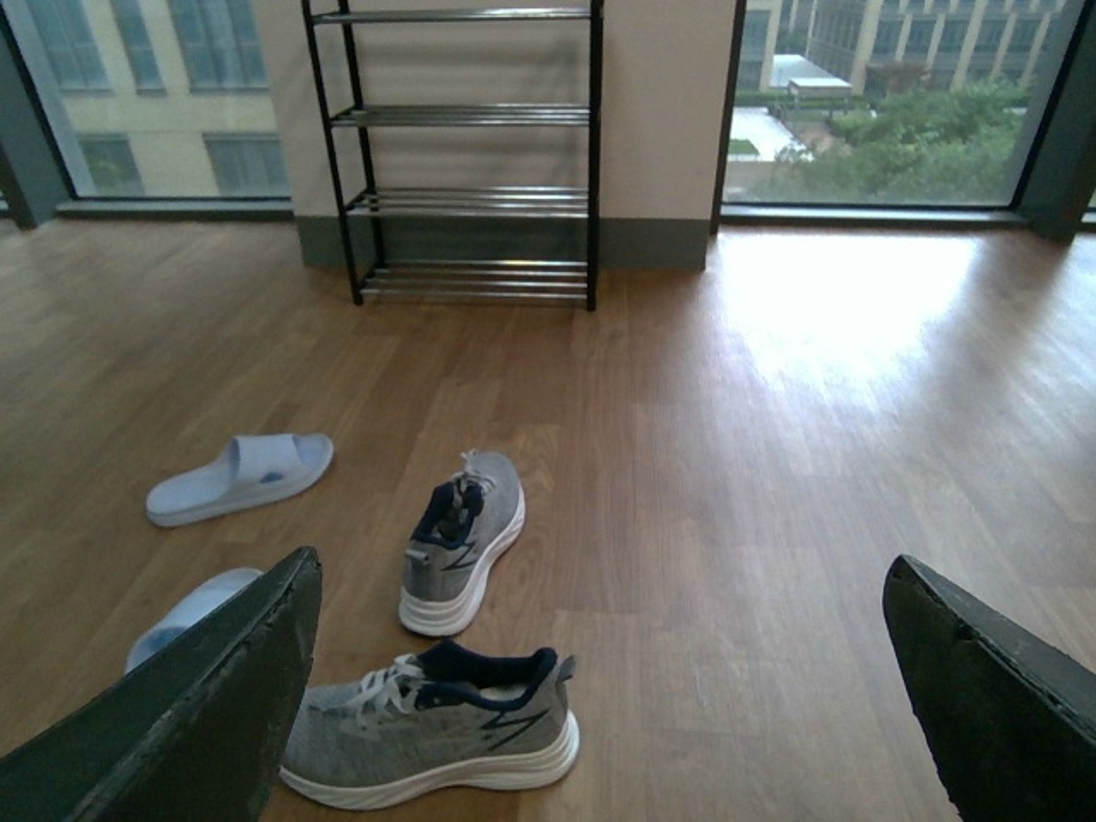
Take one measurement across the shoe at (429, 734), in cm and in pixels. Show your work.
Physical size ≈ 10.4 cm
Opposite edges: (419, 654), (437, 788)
Size in the image = √((437 - 419)² + (788 - 654)²) = 135 px
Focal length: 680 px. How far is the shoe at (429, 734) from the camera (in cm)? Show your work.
Depth = focal length × physical size / size in the image = 680 × 10.4 / 135 = 52.4 cm
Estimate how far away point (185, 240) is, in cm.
170.3
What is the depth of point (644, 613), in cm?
71.1
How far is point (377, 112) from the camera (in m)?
1.332
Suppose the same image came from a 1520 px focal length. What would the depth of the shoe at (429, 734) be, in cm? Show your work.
Depth = focal length × physical size / size in the image = 1520 × 10.4 / 135 = 117.1 cm
